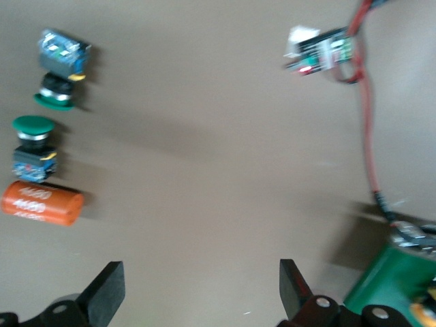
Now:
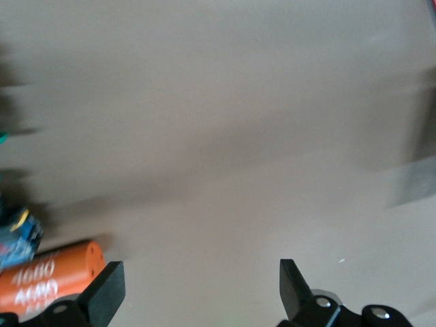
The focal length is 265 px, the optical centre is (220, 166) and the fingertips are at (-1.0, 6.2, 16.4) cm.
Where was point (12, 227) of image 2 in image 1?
[42, 158]
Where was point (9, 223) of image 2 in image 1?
[41, 155]
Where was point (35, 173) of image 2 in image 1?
[74, 133]
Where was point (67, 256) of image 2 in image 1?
[59, 194]
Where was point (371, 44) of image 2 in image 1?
[320, 166]
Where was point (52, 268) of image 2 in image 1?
[47, 196]
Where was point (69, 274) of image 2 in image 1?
[55, 205]
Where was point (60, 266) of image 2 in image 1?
[52, 197]
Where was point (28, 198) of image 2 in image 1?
[60, 146]
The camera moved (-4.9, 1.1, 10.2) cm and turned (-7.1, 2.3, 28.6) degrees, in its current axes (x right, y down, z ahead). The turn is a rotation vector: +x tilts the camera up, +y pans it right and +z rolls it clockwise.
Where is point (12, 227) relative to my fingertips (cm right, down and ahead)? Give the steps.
Same point in image 1: (42, 158)
Lens distortion: small
With the camera's turn undone = (42, 158) rotated by (7.1, -2.3, -28.6) degrees = (39, 217)
Disparity in x = 39 - 12 = 27 px
Pixels from centre = 39 - 220 = -181 px
Depth = (focal length * move right - pixels from centre * move ahead) / disparity = (265 * (-4.9) - (-181) * 10.2) / 27 = (-1298.5 - (-1846.2)) / 27 = 547.7 / 27 = 20.3 cm
Right of the camera ~ -16.1 cm
Down from the camera ~ 4.7 cm
From the fingertips = (right, down, depth) - fingertips = (-16.1, 4.7, 20.3) - (-1.0, 6.2, 16.4) = (-15.1, -1.5, 3.9) cm
Would the fingertips close on that exact spot? no
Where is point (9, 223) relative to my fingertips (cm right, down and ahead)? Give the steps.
Same point in image 1: (41, 155)
Lens distortion: small
With the camera's turn undone = (41, 155) rotated by (7.1, -2.3, -28.6) degrees = (36, 214)
Disparity in x = 36 - 9 = 27 px
Pixels from centre = 36 - 220 = -184 px
Depth = (focal length * move right - pixels from centre * move ahead) / disparity = (265 * (-4.9) - (-184) * 10.2) / 27 = (-1298.5 - (-1876.8)) / 27 = 578.3 / 27 = 21.4 cm
Right of the camera ~ -17.2 cm
Down from the camera ~ 4.7 cm
From the fingertips = (right, down, depth) - fingertips = (-17.2, 4.7, 21.4) - (-1.0, 6.2, 16.4) = (-16.2, -1.5, 5.0) cm
Would the fingertips close on that exact spot? no
